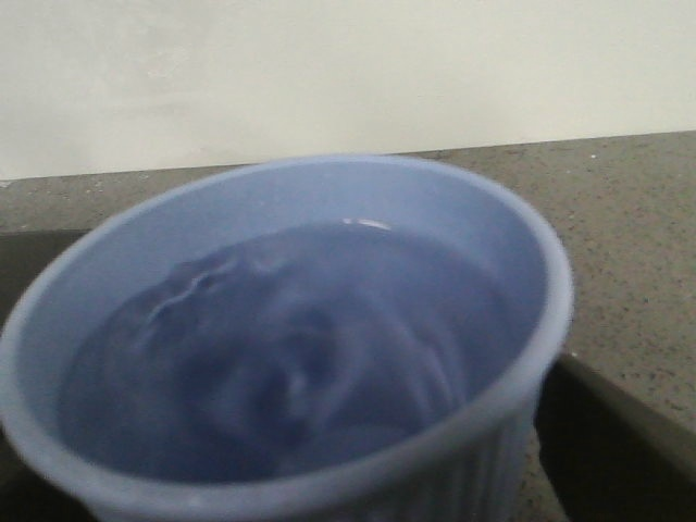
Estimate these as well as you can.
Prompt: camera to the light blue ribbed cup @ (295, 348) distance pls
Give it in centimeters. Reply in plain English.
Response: The depth of the light blue ribbed cup @ (295, 348) is 13.0 cm.

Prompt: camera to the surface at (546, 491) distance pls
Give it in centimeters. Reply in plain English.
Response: The depth of the surface at (546, 491) is 16.3 cm.

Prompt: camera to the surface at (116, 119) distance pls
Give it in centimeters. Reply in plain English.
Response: The depth of the surface at (116, 119) is 40.1 cm.

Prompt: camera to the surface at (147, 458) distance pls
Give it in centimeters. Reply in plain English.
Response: The depth of the surface at (147, 458) is 10.5 cm.

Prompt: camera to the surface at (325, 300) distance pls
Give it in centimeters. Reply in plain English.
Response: The depth of the surface at (325, 300) is 13.3 cm.

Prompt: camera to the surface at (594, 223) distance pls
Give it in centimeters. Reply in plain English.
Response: The depth of the surface at (594, 223) is 29.1 cm.

